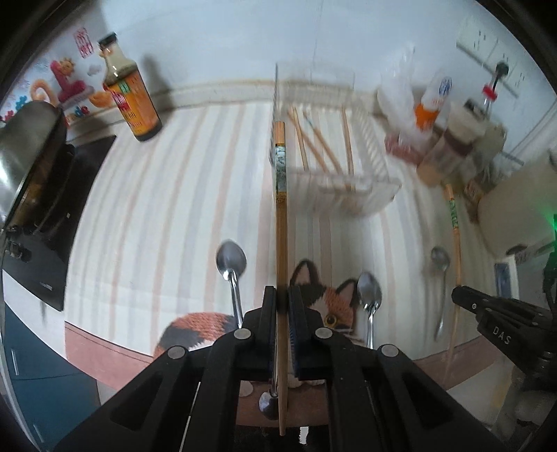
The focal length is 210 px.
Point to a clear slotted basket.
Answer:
[369,181]

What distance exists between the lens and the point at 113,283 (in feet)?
0.808

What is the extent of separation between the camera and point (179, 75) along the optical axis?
1.013ft

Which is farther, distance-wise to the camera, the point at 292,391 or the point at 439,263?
the point at 439,263

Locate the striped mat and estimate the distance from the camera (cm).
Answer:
[157,216], 28.8 cm

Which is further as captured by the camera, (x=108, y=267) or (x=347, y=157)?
(x=347, y=157)

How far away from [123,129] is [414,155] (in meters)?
0.638

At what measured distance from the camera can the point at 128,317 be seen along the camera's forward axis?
9.14 inches

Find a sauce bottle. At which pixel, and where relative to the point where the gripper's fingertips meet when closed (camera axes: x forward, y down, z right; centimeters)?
(131, 94), offset (10.4, -27.4, -25.1)

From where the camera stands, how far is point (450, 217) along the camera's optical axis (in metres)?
0.309

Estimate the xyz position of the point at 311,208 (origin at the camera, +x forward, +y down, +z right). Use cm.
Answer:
(27.3, -3.6, 4.0)

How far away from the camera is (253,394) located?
0.691 feet

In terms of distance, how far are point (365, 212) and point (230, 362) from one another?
266mm

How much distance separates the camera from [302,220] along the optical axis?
0.293 meters

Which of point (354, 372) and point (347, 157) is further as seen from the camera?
point (347, 157)

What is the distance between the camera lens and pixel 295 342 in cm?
7.7

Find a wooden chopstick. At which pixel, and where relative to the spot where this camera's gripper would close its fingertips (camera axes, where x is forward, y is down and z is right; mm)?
(280, 216), offset (-4, -47, 1)

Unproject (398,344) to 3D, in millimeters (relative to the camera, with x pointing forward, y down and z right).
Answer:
(236, 150, 165)

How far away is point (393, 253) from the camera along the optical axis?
282mm

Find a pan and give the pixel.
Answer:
(31,156)

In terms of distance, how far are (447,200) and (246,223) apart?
0.379 meters

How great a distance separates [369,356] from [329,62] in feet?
1.431
